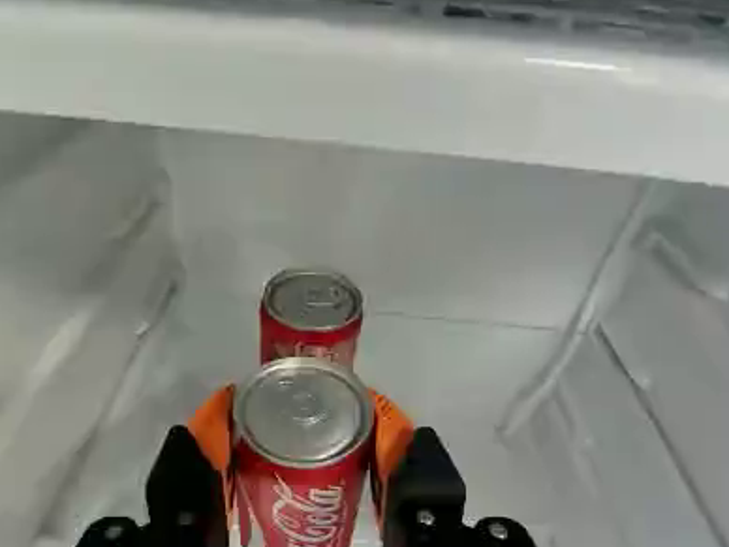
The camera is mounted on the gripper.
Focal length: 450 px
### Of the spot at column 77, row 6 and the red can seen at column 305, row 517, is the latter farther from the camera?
yes

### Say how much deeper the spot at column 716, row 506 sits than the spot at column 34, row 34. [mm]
~218 millimetres

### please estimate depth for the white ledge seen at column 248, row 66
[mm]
~67 millimetres

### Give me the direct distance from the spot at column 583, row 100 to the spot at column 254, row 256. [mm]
~350 millimetres

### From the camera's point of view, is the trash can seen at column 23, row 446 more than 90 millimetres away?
not in this picture

